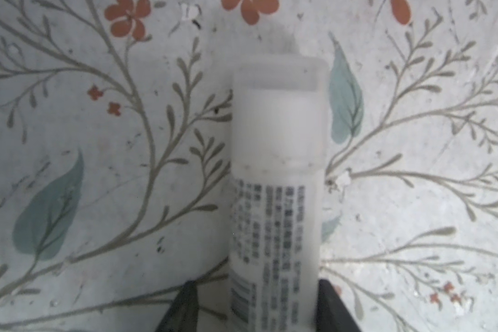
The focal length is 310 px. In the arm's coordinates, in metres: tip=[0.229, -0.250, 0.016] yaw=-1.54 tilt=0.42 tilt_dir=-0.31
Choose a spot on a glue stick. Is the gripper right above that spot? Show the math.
Glue stick: at (274, 211)
Going straight down, the gripper lands at: (252, 301)
Offset right in the image ≈ 0.003 m
Offset up in the image ≈ 0.032 m
Image right, in the arm's axes = (cos(yaw), sin(yaw)) = (cos(-1.54), sin(-1.54)) = (0.031, -1.000)
Image up, in the arm's axes = (-sin(yaw), cos(yaw)) = (1.000, 0.031)
Move = offset right · image right + offset up · image up = 0.003 · (0.031, -1.000) + 0.032 · (1.000, 0.031) = (0.032, -0.002) m
Target = tip + move = (0.229, -0.250) + (0.032, -0.002) = (0.261, -0.252) m
Distance to move = √(0.032² + (-0.002)²) = 0.032 m
Lined up (within 0.02 m)? 0.032 ≥ 0.02, so no
